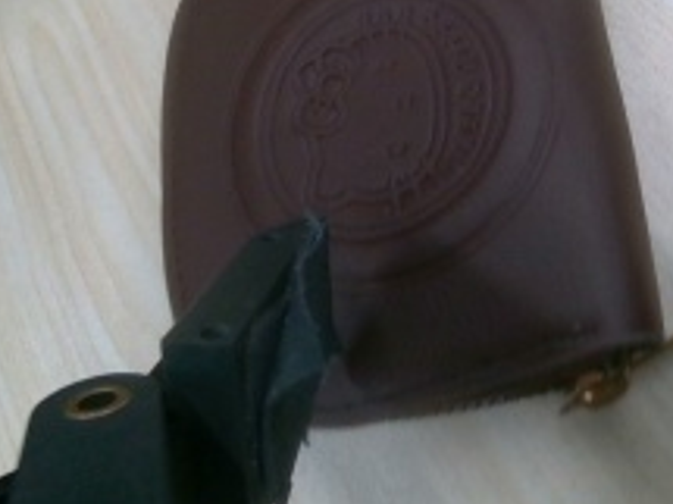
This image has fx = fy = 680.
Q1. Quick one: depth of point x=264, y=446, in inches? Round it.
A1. 3 in

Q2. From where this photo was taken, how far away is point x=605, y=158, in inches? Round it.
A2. 4 in

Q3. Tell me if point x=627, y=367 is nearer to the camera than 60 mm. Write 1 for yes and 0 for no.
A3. 0

